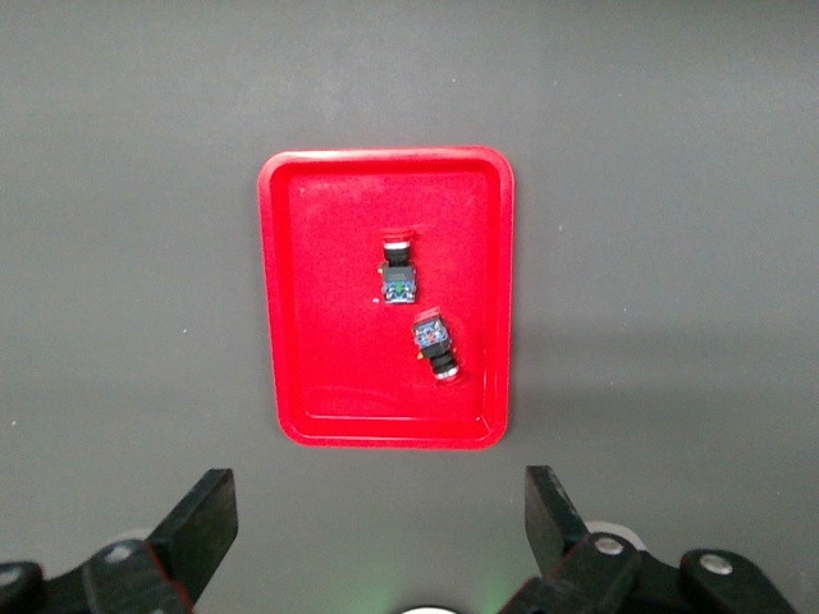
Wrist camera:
The real-world width of the red tray is close to 26.6 cm.
The depth of the red tray is 59.0 cm.
